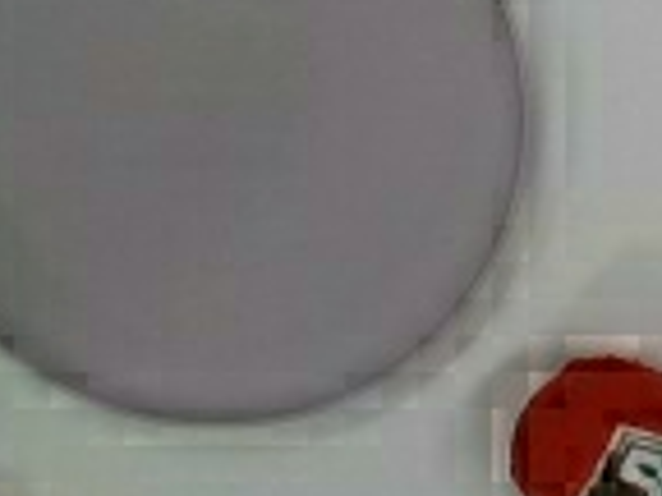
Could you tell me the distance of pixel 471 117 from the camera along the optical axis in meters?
0.554

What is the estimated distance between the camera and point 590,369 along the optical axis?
53.1 centimetres

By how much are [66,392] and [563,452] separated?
193 mm

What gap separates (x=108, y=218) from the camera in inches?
22.05

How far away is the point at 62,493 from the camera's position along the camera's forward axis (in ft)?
1.884

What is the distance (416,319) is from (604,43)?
131 millimetres

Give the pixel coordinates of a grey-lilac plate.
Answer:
[209, 89]

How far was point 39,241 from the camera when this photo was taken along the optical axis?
1.840 feet

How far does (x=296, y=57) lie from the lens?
1.808 ft

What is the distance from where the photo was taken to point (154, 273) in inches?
22.15

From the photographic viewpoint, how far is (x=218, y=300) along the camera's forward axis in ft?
1.855

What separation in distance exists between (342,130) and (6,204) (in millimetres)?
127

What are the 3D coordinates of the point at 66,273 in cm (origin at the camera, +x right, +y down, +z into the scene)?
(-9.8, 1.0, 56.1)

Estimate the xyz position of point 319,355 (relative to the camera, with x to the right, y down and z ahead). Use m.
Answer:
(-0.004, 0.042, 0.562)

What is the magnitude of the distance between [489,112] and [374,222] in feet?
0.205
